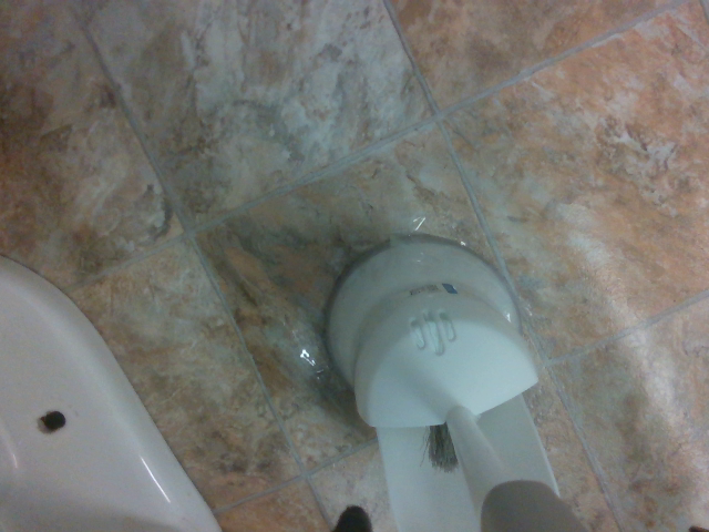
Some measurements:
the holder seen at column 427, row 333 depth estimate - 32.5 centimetres
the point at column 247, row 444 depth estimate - 50.6 centimetres
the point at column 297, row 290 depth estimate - 49.2 centimetres
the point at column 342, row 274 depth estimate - 49.1 centimetres
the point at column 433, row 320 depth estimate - 33.0 centimetres
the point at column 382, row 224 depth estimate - 48.6 centimetres
